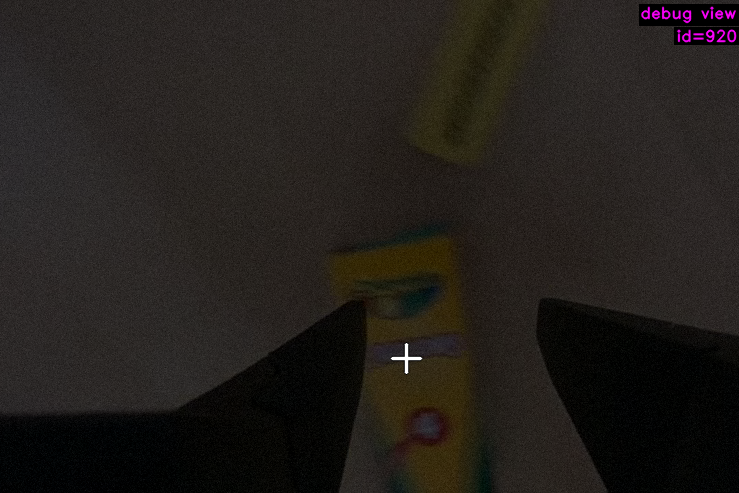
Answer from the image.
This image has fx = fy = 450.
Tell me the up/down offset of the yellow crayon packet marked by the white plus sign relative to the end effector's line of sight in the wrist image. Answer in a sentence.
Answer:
The end-effector-frame vertical offset from the gripper line to the yellow crayon packet marked by the white plus sign comes out to 2.2 cm down.
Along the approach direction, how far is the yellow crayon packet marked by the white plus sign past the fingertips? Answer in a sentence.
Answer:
Measured along the approach axis, the fingertips are short of the yellow crayon packet marked by the white plus sign by 1.6 cm.
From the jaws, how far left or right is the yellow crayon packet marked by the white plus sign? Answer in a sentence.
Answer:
I need to move sideways to line up with the yellow crayon packet marked by the white plus sign, and the move is 1.4 cm to the left.
